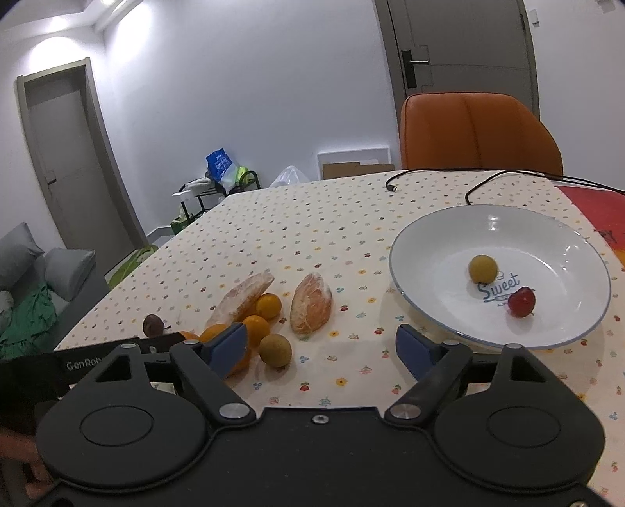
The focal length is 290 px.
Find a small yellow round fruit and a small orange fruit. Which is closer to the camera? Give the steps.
Small yellow round fruit: at (274, 351), depth ~ 20.7 cm
Small orange fruit: at (268, 305), depth ~ 25.4 cm
Compare the depths: 20.7 < 25.4
Closer to the camera: small yellow round fruit
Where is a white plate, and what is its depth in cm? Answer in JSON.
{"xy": [537, 252], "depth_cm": 23.8}
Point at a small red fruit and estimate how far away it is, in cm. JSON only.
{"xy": [522, 302], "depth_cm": 18.3}
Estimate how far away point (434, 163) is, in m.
0.564
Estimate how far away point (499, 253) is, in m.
0.259
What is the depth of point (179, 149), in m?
2.004
